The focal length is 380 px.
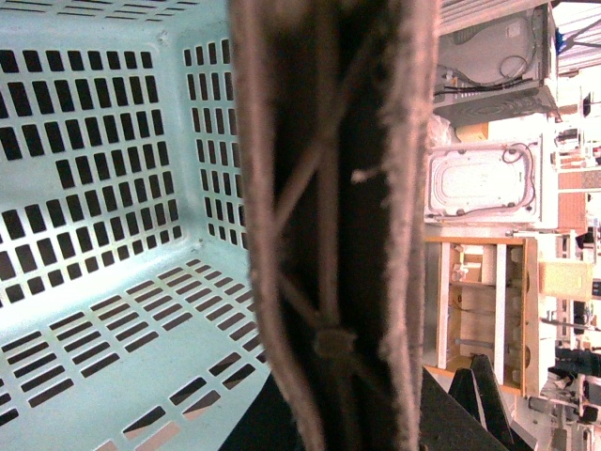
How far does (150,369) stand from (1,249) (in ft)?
0.44

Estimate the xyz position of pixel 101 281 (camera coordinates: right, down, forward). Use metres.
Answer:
(-0.168, 0.044, 0.316)

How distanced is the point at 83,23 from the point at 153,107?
0.239 feet

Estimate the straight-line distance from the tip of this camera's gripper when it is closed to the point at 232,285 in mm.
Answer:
246

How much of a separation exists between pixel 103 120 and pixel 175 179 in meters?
0.08

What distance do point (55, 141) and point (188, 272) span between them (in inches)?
5.87

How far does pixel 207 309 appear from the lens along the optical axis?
0.31 metres

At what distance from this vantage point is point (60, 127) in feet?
0.86

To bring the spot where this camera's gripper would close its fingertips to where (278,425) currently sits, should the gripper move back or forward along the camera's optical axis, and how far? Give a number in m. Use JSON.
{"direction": "back", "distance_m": 0.029}

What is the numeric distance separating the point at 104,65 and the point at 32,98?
54mm

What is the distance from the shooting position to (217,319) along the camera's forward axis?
298 millimetres

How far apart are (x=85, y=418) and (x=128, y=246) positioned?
0.478 feet

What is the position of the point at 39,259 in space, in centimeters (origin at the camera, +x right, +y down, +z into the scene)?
(-19.5, 2.2, 27.7)

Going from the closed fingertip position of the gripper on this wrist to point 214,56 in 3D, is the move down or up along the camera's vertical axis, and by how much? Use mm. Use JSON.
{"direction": "up", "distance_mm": 154}

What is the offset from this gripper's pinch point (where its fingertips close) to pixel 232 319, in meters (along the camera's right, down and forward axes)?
(-0.063, 0.050, 0.197)

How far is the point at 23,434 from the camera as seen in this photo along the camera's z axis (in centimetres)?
21.5

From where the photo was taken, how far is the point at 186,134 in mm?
331

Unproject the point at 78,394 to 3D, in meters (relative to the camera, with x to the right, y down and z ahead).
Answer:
(-0.140, 0.104, 0.234)

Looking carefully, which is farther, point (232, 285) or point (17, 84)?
point (232, 285)

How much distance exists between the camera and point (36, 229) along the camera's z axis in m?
0.27

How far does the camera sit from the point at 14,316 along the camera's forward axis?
0.895 ft

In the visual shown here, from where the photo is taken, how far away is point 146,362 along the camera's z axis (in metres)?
0.26

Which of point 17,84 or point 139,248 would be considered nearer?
point 17,84

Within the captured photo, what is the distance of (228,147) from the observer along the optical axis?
1.043 feet
